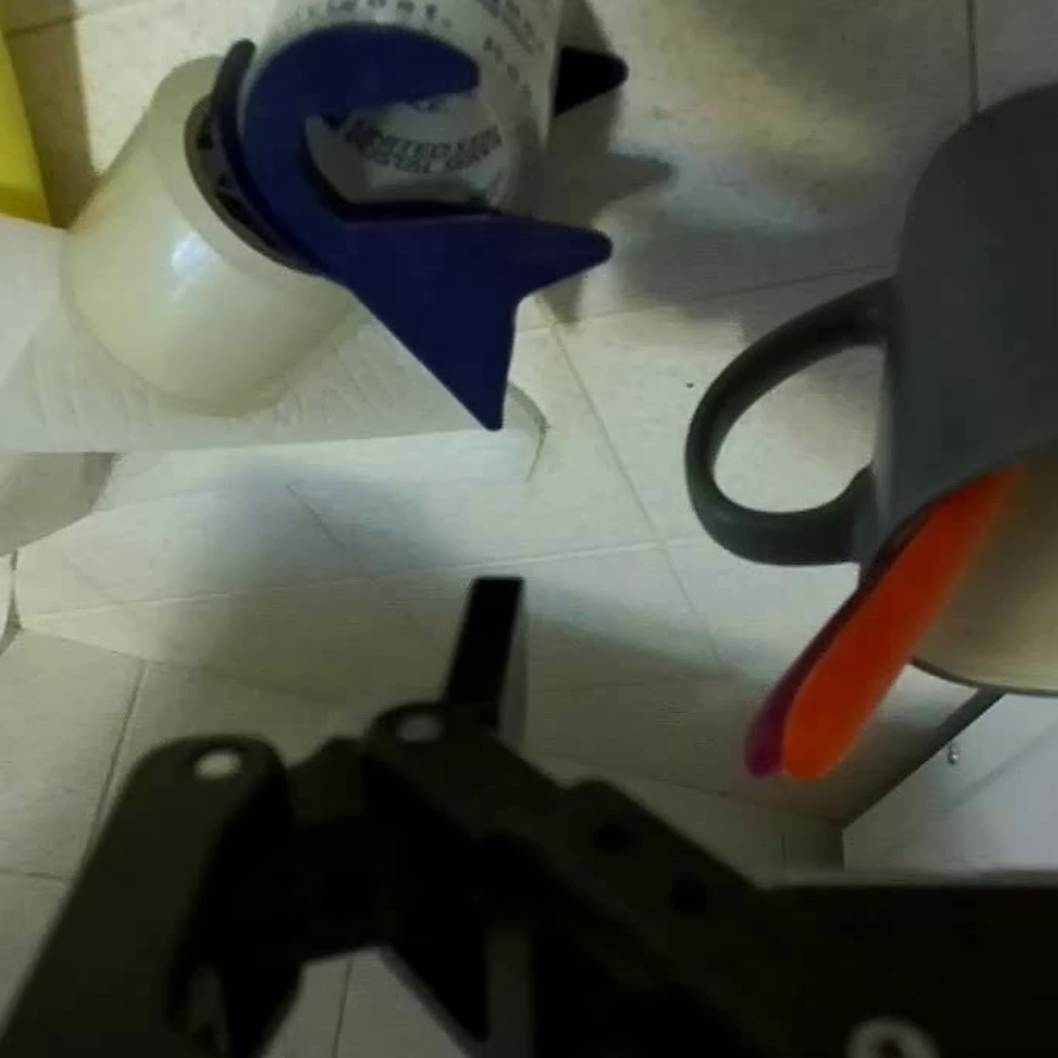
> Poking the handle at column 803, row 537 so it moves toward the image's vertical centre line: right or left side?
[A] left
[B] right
B
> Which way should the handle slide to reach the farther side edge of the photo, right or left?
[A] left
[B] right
A
